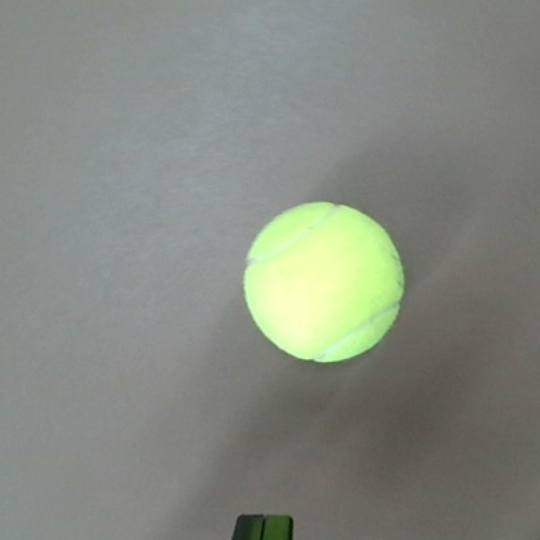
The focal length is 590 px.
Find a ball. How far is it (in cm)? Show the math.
Pixel: (323, 282)
Edges: (287, 210), (359, 353)
Span in pixels = √((359 - 287)² + (353 - 210)²) = 160 px
True span ≈ 6.4 cm
Depth = focal length · true span / span in pixels = 590 · 6.4 / 160 = 23.6 cm
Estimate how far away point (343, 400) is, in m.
0.28
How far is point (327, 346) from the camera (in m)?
0.23
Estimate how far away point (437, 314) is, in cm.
27.6
